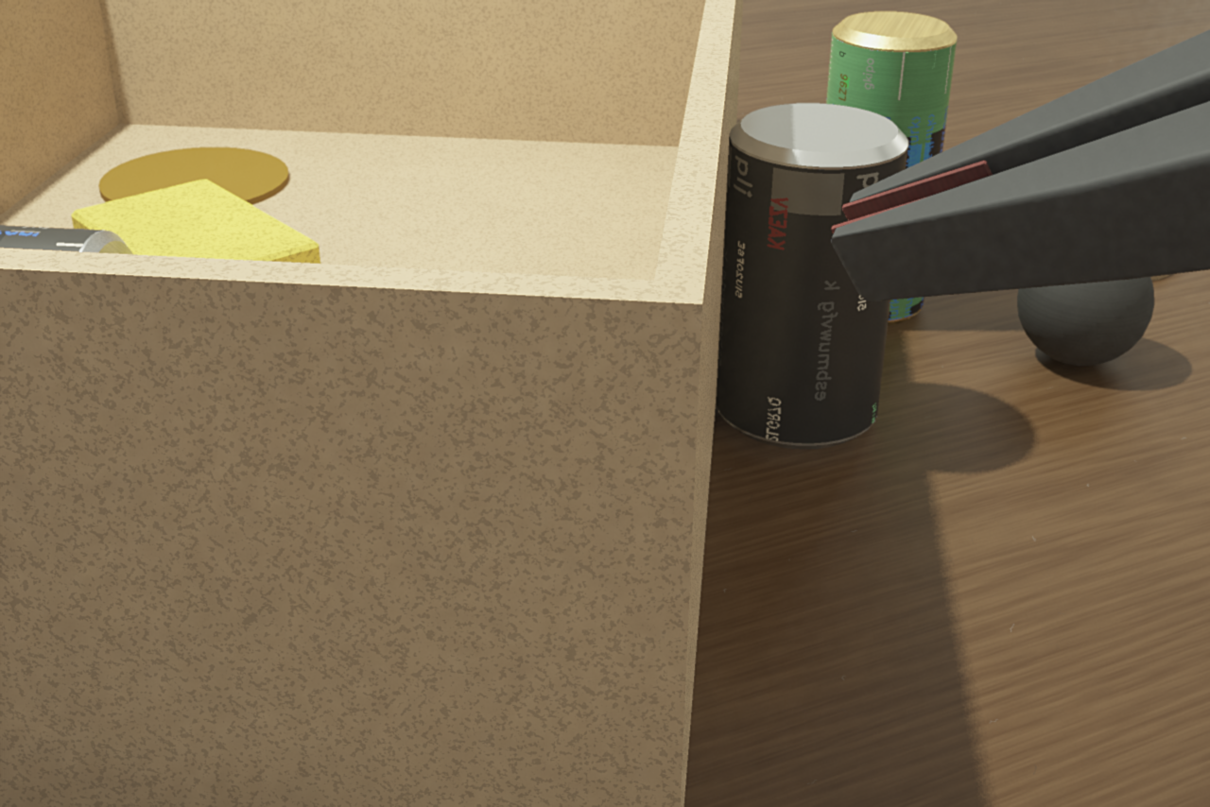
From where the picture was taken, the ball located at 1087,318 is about 59.7 cm away.
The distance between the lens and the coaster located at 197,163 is 83.2 cm.
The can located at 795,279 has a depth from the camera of 52.7 cm.
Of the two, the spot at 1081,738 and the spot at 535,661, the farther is the spot at 1081,738.
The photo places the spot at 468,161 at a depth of 85.1 cm.
